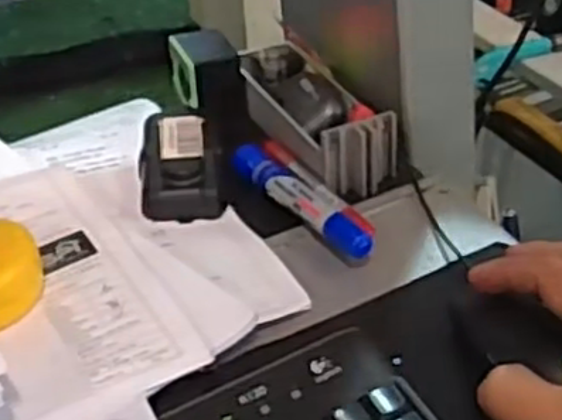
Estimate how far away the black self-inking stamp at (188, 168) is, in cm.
58.1
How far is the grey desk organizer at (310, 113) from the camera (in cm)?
63.5
